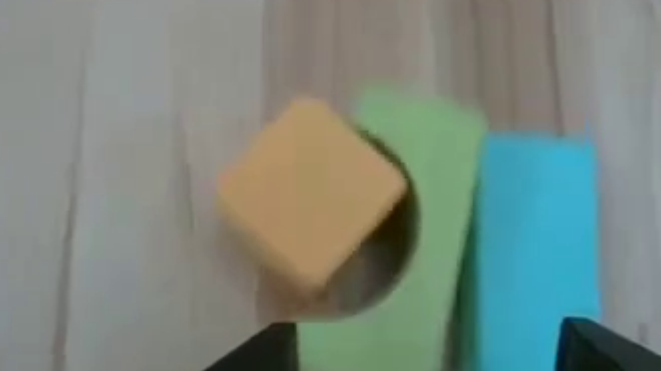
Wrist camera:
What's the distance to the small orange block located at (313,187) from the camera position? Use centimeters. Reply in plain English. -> I'd say 13.3 cm.
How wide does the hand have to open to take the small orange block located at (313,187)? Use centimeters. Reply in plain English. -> My estimate is 3.0 cm.
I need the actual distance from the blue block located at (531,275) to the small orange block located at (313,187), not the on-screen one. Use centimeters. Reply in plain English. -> roughly 5.2 cm
